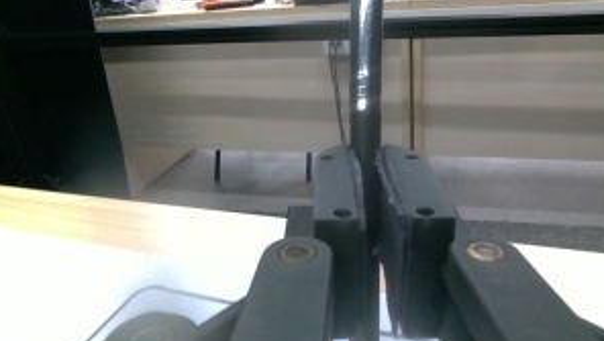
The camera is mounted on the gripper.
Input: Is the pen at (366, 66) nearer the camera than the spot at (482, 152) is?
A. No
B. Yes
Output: B
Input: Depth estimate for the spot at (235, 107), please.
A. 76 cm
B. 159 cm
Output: B
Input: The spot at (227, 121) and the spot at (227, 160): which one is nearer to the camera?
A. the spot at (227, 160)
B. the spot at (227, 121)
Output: B
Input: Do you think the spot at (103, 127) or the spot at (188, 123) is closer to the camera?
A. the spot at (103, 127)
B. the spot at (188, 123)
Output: A
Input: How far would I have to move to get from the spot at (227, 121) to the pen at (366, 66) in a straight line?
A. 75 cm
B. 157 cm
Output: B
